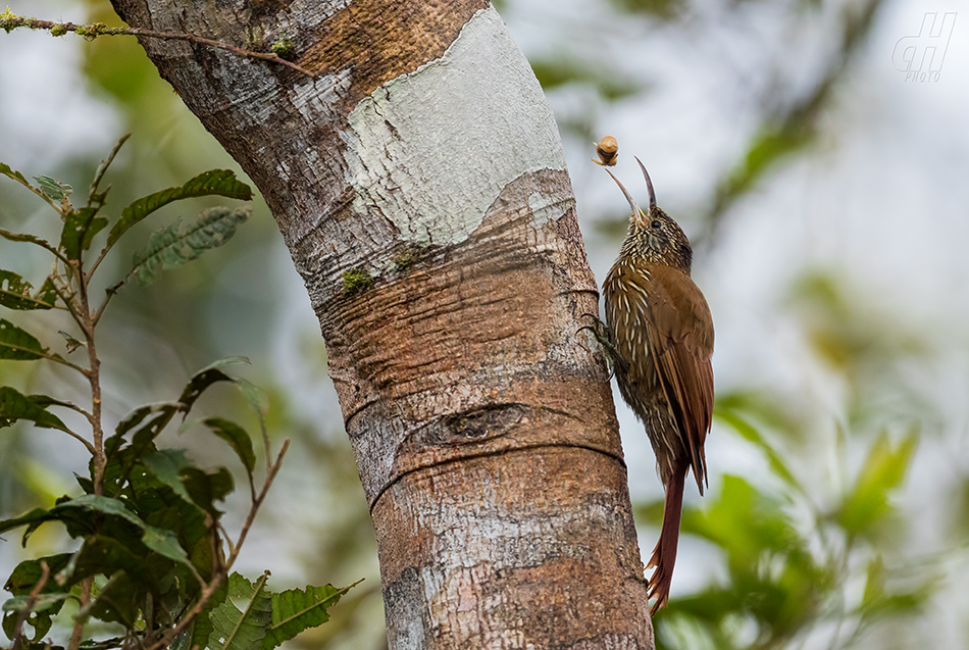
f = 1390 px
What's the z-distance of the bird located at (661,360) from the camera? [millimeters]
587
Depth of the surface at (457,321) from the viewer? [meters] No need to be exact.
0.38
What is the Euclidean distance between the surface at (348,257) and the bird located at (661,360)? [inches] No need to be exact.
9
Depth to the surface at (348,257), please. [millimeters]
388
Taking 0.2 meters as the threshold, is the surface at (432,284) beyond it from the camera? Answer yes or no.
yes
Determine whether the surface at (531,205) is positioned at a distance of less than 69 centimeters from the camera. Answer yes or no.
yes
